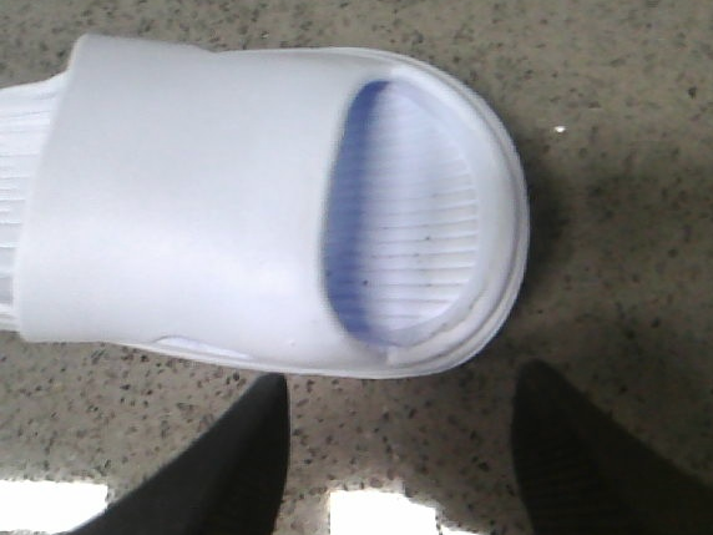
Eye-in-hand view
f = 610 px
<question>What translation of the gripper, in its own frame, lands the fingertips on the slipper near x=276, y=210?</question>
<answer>Go 1.3 in to the left, 1.0 in up and 1.9 in forward.</answer>
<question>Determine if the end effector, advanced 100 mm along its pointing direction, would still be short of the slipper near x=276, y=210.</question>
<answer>Nope.</answer>
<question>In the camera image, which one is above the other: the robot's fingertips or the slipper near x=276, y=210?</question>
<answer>The slipper near x=276, y=210 appears above the robot's fingertips in the camera image.</answer>
